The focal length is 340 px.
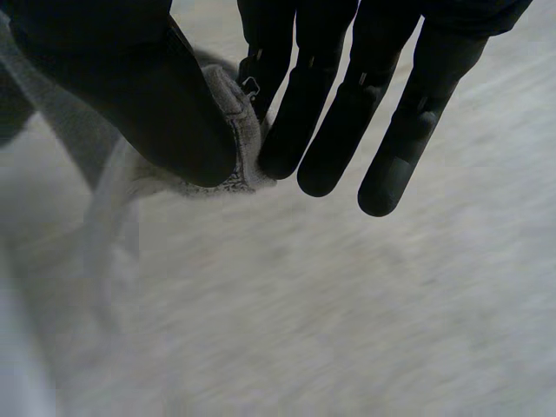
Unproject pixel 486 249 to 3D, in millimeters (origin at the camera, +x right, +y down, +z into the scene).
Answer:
(377, 79, 607)

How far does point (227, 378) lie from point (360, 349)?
0.691 feet

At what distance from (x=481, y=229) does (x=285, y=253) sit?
363 mm

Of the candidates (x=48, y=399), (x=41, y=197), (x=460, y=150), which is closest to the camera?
(x=48, y=399)

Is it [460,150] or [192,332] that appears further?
[460,150]

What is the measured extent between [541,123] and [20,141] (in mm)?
999

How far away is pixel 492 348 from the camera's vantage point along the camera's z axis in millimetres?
557

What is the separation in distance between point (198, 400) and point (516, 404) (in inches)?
19.49

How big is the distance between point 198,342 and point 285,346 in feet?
0.439

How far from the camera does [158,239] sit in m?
0.563

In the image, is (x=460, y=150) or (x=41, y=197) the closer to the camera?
(x=41, y=197)

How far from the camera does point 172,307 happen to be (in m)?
0.534

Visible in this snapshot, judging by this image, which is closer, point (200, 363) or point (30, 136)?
point (200, 363)

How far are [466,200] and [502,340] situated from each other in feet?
0.806

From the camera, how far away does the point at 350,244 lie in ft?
1.928

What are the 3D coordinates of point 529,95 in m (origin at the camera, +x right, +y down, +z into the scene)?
(0.536, -0.233, 0.714)

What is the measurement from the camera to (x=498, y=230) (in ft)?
2.033

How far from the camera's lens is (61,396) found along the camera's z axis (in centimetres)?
48.7

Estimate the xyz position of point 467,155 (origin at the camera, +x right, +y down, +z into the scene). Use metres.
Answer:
(0.374, -0.097, 0.659)

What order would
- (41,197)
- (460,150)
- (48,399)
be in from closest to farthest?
1. (48,399)
2. (41,197)
3. (460,150)

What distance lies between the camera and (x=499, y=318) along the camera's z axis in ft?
1.879

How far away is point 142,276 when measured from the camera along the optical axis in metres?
0.544

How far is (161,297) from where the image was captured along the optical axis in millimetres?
537
